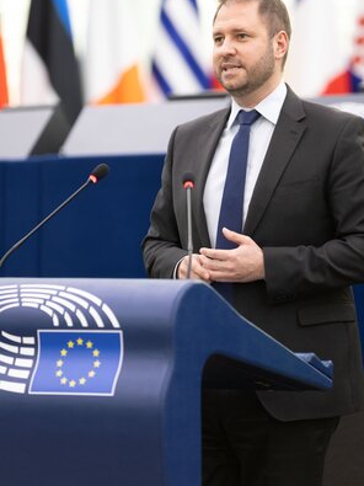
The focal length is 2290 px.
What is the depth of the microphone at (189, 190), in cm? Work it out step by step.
Edges: (188, 174), (188, 279)
Real size across the view ~ 21.8 cm
Apparent size = 279 - 174 = 105 px
Depth = focal length * real size / apparent size = 2290 * 21.8 / 105 = 475.4 cm
